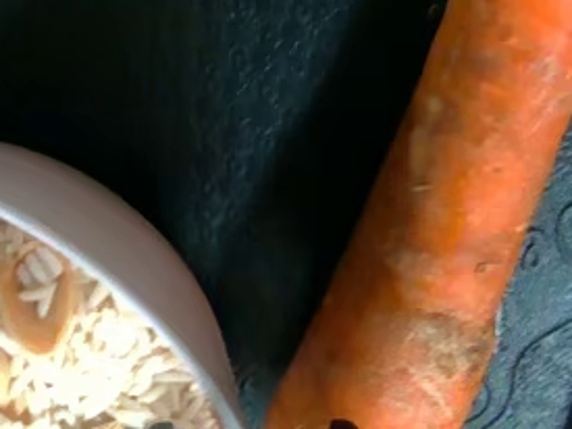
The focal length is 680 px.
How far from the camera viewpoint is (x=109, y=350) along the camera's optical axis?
11.1 cm

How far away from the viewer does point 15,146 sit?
118mm

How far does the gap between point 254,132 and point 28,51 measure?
42mm

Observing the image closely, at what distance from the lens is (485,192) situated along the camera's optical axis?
100 millimetres

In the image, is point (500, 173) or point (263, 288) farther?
point (263, 288)

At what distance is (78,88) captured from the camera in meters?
0.118

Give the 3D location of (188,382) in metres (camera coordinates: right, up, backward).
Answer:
(-0.017, -0.029, -0.115)

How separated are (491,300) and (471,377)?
1.3 centimetres

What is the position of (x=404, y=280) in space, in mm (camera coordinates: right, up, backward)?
(18, -10, -105)

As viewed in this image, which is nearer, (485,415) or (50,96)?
(50,96)

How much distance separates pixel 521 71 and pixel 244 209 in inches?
2.12

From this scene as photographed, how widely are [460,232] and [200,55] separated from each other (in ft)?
0.171

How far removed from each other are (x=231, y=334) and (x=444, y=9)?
0.236 feet

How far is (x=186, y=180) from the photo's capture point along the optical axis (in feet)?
0.405

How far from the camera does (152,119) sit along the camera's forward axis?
0.120 metres

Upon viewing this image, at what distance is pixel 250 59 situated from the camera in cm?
11.5

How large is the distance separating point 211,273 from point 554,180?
0.065 m

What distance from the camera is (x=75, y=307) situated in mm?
108

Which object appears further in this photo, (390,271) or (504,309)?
(504,309)

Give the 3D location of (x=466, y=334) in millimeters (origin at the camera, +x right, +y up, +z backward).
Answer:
(28, -18, -105)

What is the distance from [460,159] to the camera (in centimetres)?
10.0
